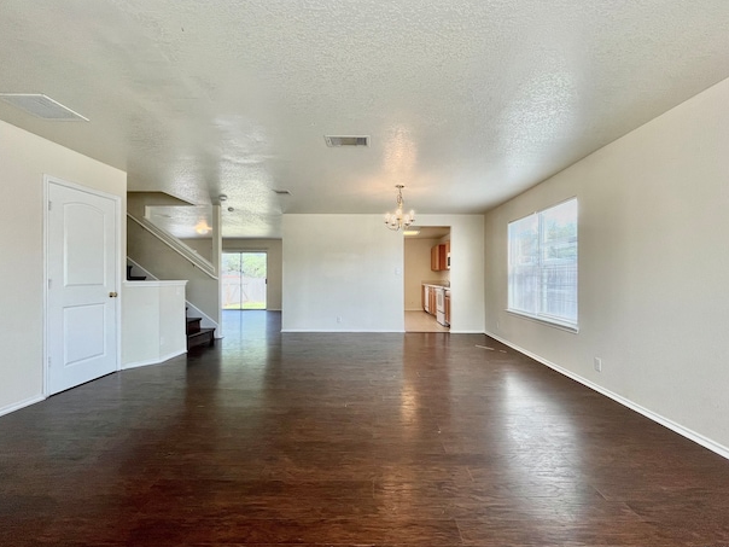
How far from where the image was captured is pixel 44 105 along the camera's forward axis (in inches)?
108

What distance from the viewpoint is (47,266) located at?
3.56 meters

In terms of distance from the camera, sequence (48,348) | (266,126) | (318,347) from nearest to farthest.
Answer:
(266,126) → (48,348) → (318,347)

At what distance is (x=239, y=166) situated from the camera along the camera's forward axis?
165 inches

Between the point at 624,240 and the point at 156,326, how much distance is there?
18.7 ft

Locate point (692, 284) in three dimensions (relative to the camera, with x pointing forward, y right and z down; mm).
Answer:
(2496, 2374, 79)

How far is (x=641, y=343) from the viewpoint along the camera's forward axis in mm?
2993

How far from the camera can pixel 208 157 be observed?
153 inches

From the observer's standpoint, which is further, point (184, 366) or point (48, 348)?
point (184, 366)

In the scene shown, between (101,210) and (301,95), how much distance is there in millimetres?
3164

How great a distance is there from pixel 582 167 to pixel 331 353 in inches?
164

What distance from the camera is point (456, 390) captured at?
12.1ft

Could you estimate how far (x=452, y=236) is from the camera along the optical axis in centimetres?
743

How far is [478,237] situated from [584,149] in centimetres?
396

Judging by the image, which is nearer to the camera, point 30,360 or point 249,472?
point 249,472

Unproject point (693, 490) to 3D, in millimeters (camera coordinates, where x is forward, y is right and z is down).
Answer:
(1918, 1829, 1207)

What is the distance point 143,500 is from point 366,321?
19.0 ft

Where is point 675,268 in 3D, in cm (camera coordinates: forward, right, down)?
(264, 238, -4)

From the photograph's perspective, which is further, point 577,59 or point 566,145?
point 566,145

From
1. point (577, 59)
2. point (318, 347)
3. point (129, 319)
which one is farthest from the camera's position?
point (318, 347)

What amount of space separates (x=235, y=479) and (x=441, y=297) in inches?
286

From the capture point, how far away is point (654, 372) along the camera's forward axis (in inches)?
112

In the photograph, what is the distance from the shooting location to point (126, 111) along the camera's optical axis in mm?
2815
